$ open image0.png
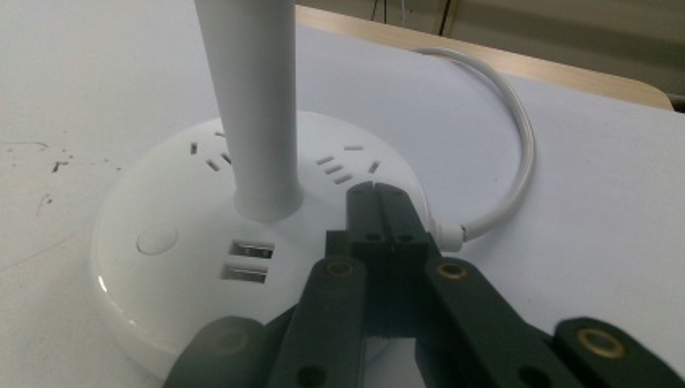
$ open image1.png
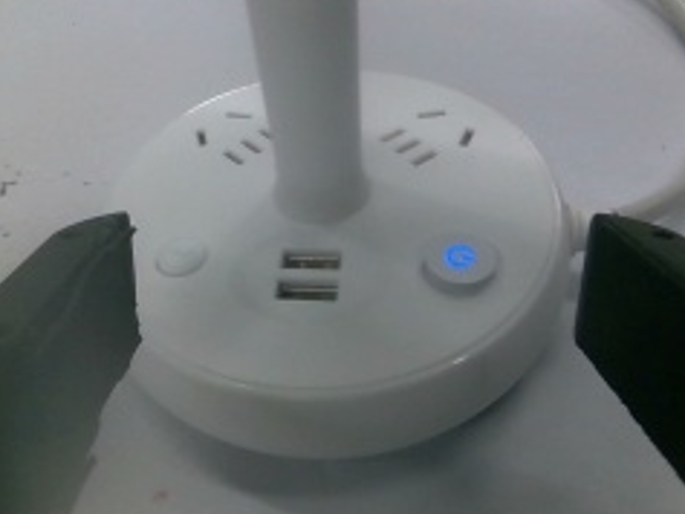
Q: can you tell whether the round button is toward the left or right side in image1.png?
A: right
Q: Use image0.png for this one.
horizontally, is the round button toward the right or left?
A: left
